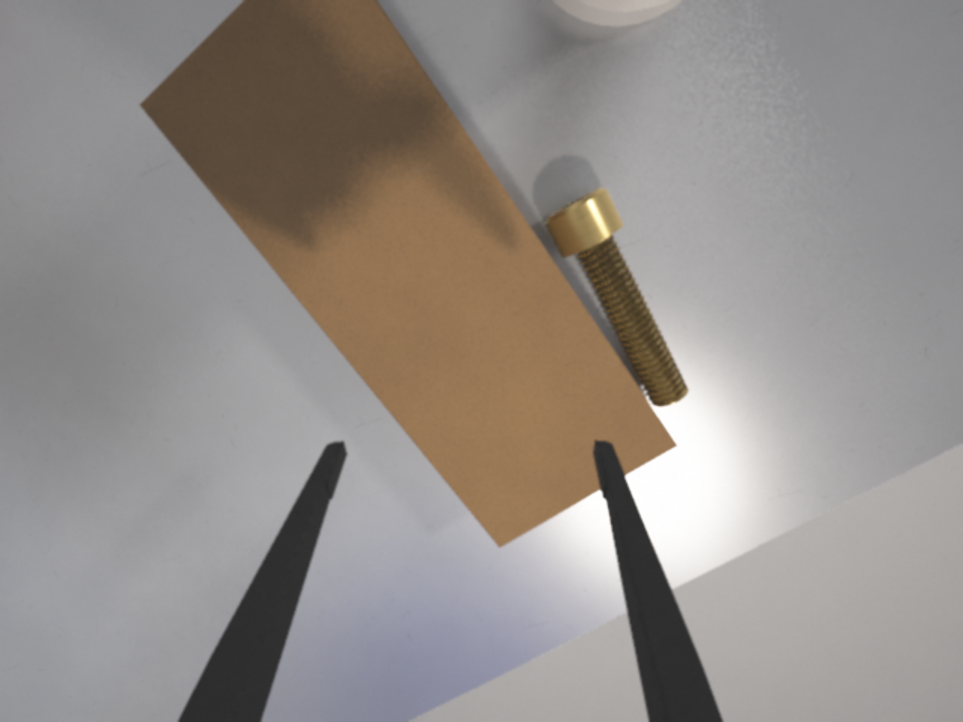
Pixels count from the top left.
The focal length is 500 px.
Hey, is the hand aimed at the box at column 407, row 253 to within about 2 cm? (yes/no) No.
Distance of the bolt at column 617, row 291 from the gripper fingertips? 12.4 cm.
What's the camera's distance to the box at column 407, row 253? 20.3 cm.
Does the point at column 331, row 624 lie on the left-hand or right-hand side of the gripper? Left.
The point at column 521, row 77, left of the hand or right of it? Right.
